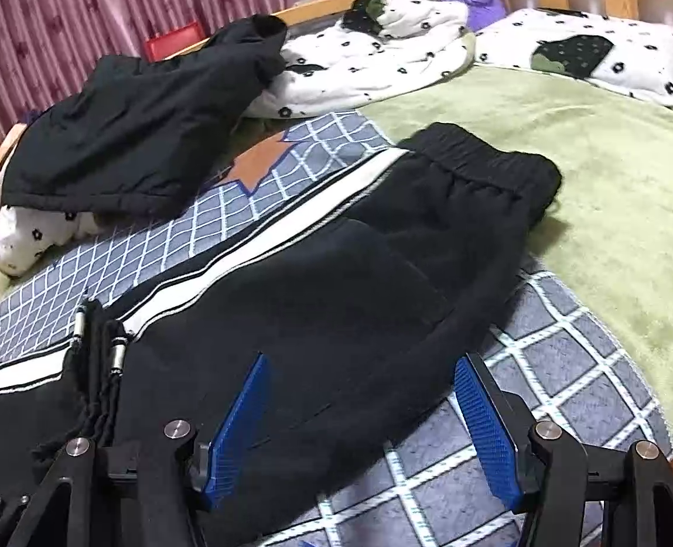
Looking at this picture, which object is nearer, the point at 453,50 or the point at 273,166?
the point at 273,166

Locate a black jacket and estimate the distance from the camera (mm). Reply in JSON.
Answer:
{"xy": [144, 125], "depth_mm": 471}

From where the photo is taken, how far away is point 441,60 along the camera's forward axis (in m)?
0.71

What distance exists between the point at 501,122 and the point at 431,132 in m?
0.22

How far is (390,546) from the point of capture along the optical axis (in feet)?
0.42

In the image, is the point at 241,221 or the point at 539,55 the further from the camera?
the point at 539,55

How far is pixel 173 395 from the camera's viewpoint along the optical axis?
23.5 cm

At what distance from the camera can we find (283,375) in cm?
21.8

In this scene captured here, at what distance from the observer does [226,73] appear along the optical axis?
507mm

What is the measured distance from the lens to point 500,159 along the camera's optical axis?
0.24m

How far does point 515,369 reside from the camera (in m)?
0.17

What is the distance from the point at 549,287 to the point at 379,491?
0.16 metres

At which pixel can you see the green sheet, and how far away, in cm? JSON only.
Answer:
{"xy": [648, 172], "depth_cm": 25.7}

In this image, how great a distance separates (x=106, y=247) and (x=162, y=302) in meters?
0.29

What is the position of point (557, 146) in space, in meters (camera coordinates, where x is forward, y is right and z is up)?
(0.340, 0.251, 0.147)

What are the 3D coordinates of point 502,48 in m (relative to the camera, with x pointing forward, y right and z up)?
(0.688, 0.395, 0.552)

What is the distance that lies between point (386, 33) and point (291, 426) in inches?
38.47

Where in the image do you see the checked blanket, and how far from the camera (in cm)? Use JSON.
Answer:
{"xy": [560, 371], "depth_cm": 16.2}

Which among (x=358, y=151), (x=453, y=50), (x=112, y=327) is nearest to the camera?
(x=112, y=327)

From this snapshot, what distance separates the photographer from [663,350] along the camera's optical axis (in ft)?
0.47
